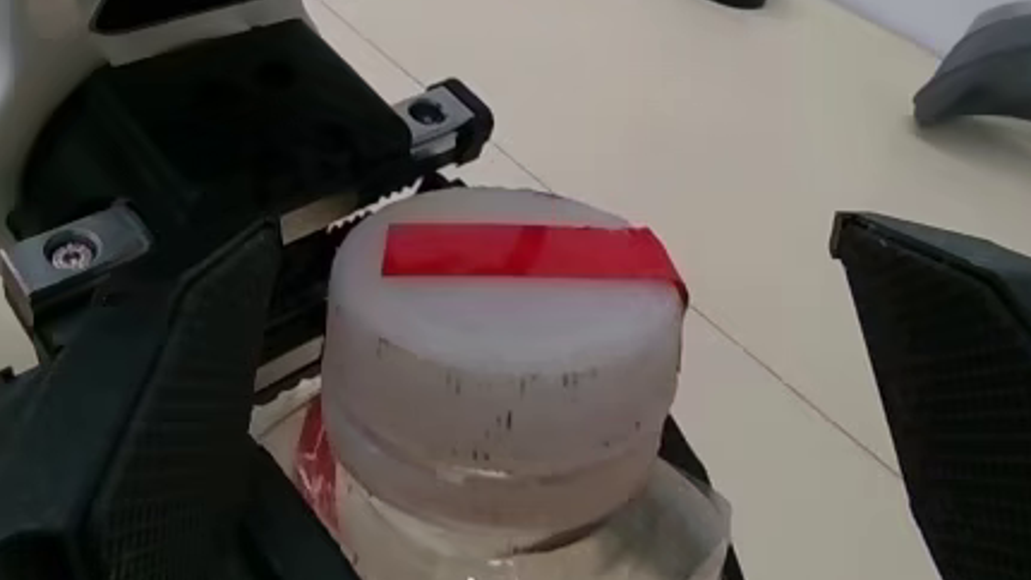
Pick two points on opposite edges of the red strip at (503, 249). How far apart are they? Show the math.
Actual span ≈ 3.4 cm
Opposite edges: (387, 238), (675, 267)
Span in pixels = √((675 − 387)² + (267 − 238)²) = 289 px
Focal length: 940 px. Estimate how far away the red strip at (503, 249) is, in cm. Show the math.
Distance from the camera = focal length × actual span / span in pixels = 940 × 3.4 / 289 = 11.1 cm
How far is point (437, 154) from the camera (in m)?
0.149
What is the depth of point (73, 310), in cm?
11.9
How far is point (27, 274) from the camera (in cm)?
11.7
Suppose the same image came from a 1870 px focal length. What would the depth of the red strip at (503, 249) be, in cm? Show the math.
Distance from the camera = focal length × actual span / span in pixels = 1870 × 3.4 / 289 = 22.0 cm
